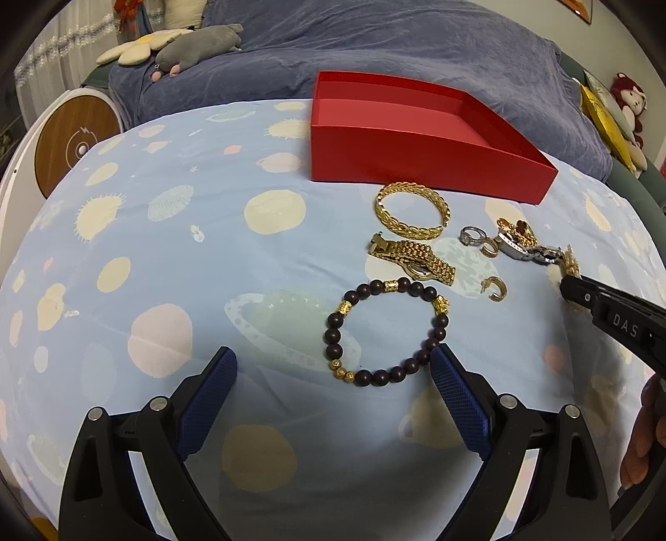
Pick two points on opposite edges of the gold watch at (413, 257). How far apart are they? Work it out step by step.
Physical size ≈ 2.0 cm
Edge pixels: (409, 276), (417, 243)
Size in pixels = √((417 - 409)² + (276 - 243)²) = 34 px
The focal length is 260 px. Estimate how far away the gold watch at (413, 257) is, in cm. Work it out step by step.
Depth = focal length × physical size / size in pixels = 260 × 2.0 / 34 = 15.3 cm
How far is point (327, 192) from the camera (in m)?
0.189
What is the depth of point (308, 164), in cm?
20.9
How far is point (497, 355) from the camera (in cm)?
12.1
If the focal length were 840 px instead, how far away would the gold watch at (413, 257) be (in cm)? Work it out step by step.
Depth = focal length × physical size / size in pixels = 840 × 2.0 / 34 = 49.4 cm
